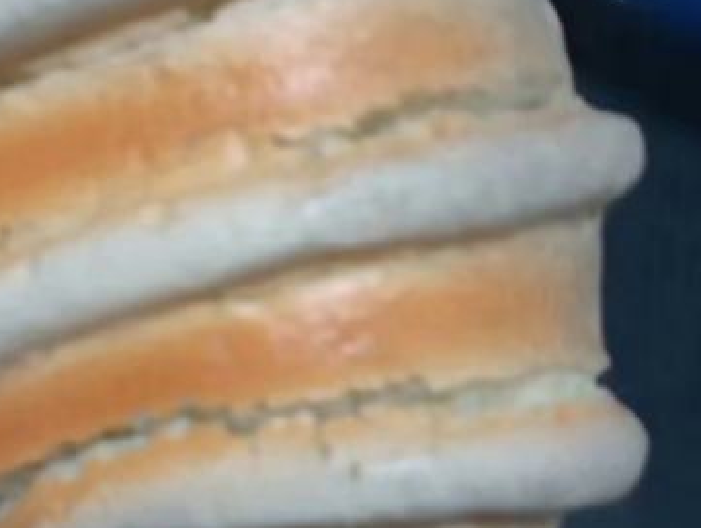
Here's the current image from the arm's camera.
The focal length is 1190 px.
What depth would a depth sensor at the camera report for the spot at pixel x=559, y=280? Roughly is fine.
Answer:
Maybe 0.09 meters.
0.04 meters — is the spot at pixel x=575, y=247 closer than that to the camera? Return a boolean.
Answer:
False
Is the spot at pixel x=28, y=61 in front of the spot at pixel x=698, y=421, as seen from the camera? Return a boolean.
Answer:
True
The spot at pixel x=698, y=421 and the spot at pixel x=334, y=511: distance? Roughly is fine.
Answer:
~0.28 meters
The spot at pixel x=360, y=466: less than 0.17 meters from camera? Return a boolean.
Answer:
True
